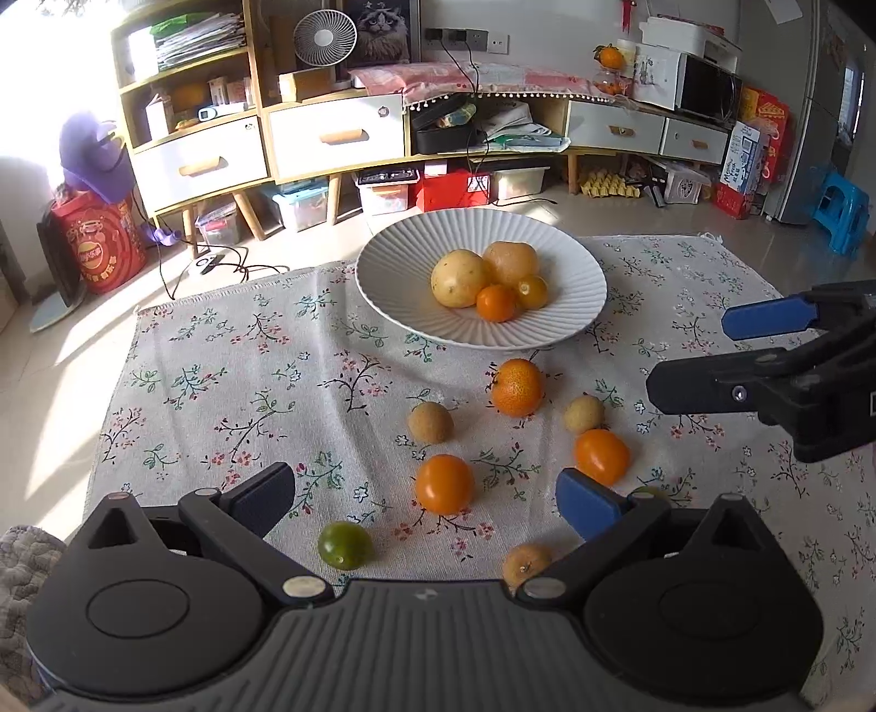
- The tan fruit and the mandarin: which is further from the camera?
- the mandarin
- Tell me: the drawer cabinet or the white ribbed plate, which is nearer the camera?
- the white ribbed plate
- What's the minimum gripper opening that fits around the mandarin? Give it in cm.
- 3.2 centimeters
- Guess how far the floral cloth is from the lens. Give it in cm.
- 27.7 centimeters
